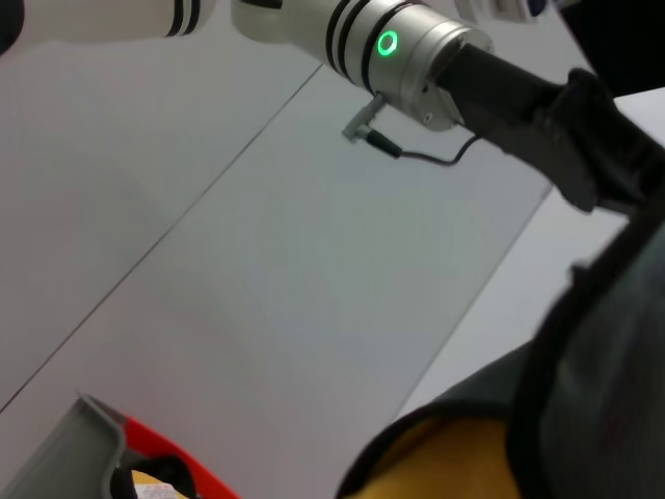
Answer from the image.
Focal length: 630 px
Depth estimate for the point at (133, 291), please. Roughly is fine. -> 0.65 m
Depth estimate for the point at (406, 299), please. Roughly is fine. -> 0.81 m
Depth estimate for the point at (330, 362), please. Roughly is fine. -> 0.77 m
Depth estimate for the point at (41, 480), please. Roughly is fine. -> 0.43 m
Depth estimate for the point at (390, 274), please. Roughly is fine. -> 0.80 m
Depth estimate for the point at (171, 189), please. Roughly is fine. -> 0.66 m
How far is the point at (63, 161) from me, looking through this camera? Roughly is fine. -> 0.61 m
